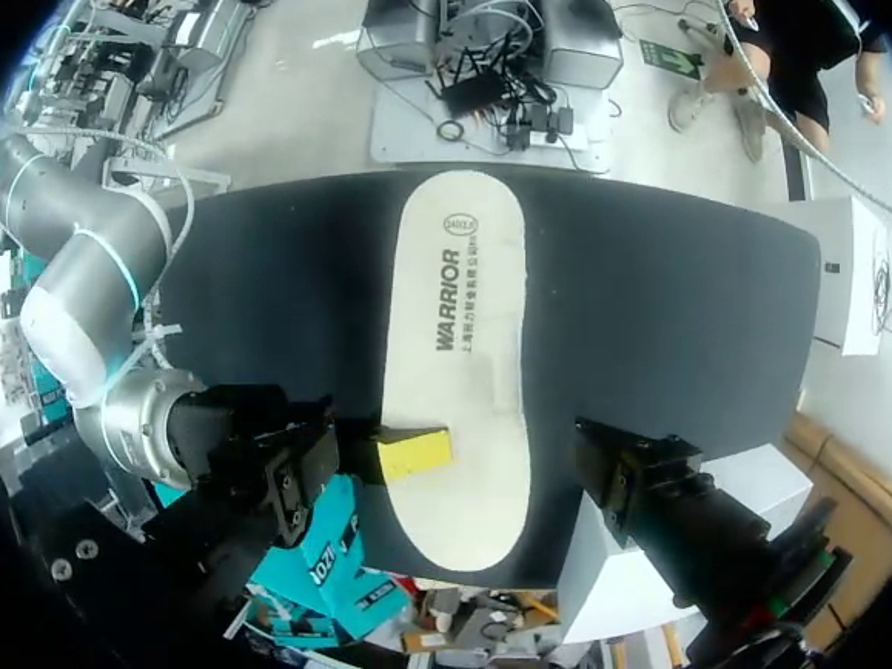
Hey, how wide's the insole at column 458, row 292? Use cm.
6.8 centimeters
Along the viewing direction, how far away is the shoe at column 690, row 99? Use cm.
78.4 centimeters
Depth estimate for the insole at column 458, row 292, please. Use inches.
6.4 inches
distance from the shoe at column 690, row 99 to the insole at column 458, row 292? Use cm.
134.2 centimeters
